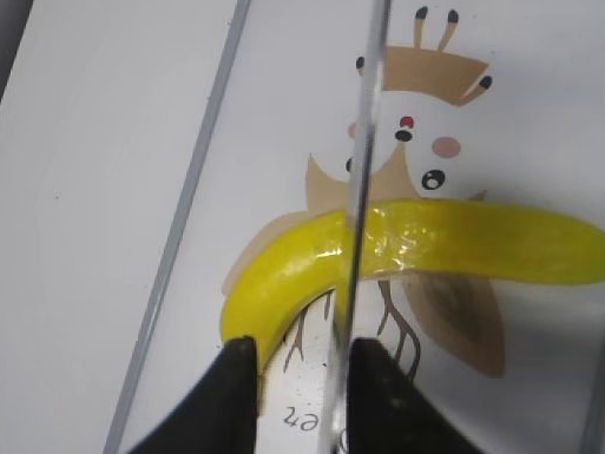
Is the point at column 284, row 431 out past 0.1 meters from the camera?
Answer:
yes
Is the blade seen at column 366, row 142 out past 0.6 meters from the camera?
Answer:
no
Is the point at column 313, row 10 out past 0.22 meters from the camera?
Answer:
yes
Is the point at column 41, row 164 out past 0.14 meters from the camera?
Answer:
yes
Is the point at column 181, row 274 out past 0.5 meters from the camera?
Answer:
no
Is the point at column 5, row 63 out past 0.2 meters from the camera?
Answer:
yes
